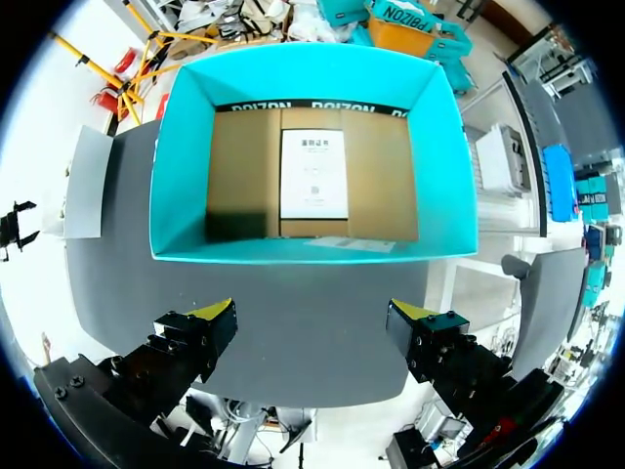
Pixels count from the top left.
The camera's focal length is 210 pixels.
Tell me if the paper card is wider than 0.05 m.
yep

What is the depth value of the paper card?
0.348 m

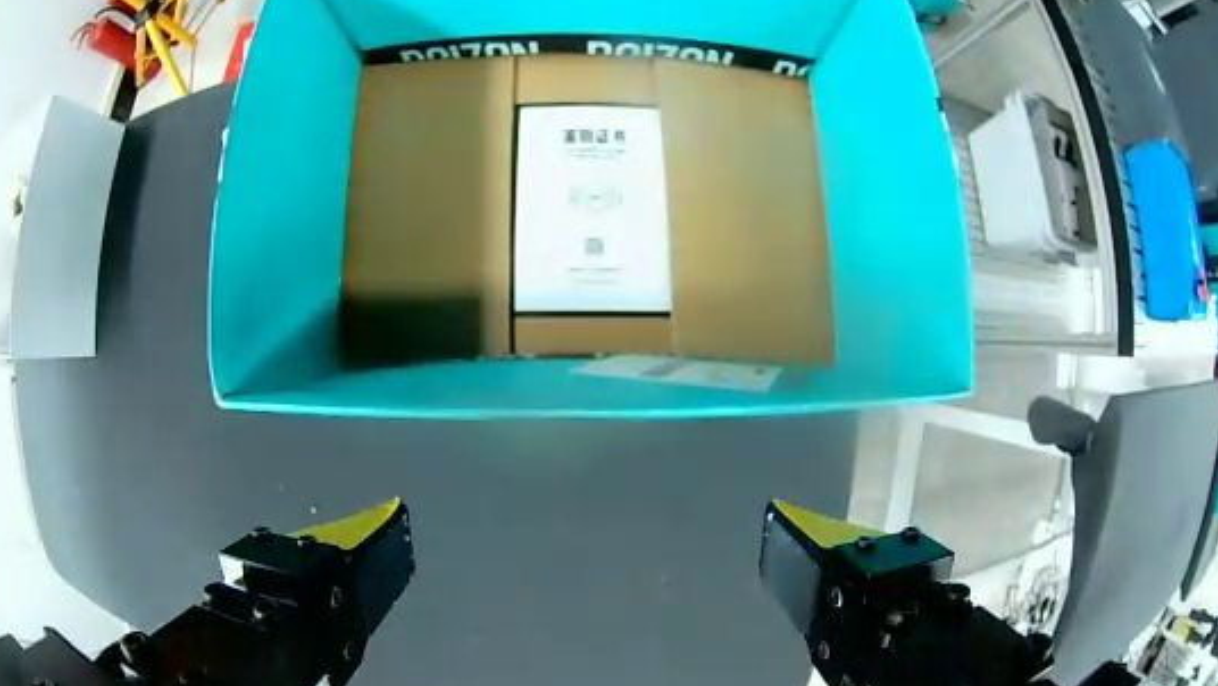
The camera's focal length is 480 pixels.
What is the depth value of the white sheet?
0.347 m

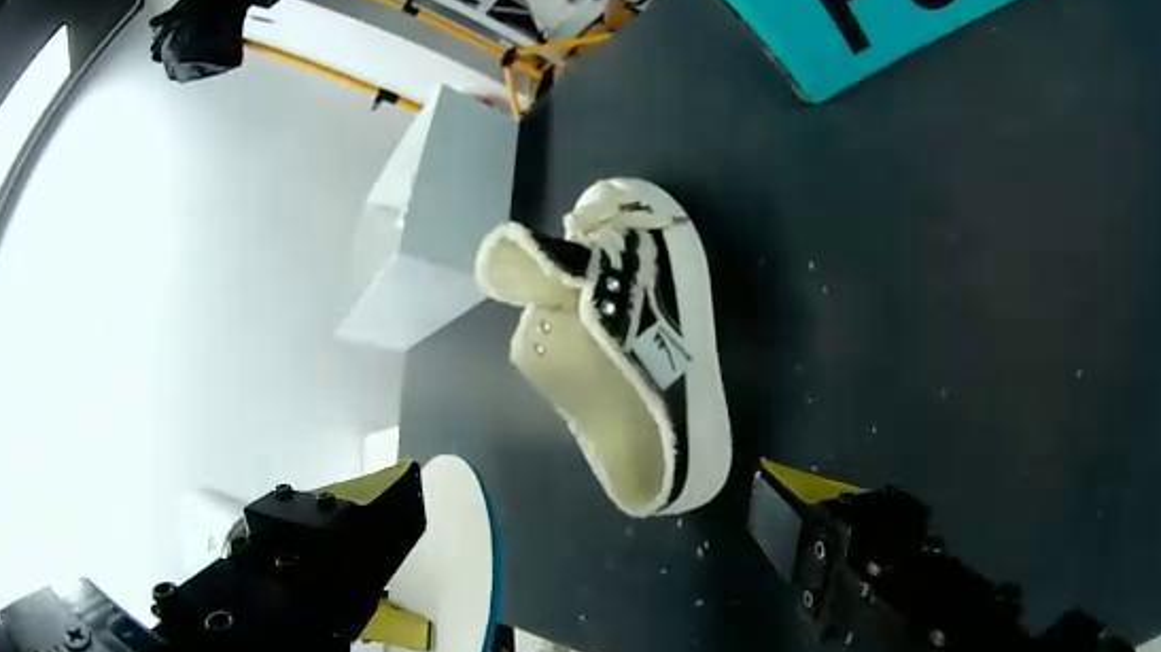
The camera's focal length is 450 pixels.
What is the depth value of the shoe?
0.254 m

